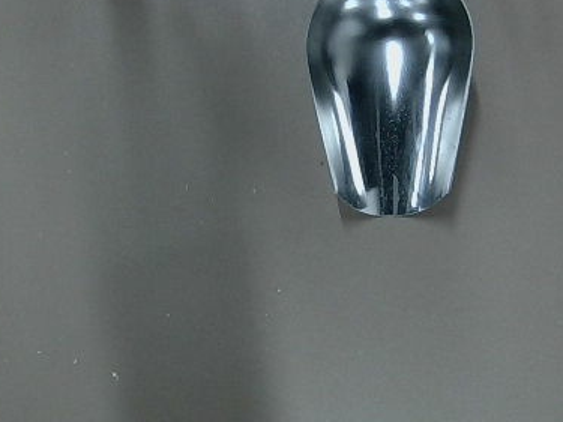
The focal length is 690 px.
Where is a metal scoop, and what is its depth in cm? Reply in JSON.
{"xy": [392, 32], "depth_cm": 40.2}
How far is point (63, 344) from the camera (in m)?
0.434
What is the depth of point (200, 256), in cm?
43.4
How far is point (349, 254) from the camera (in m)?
0.427
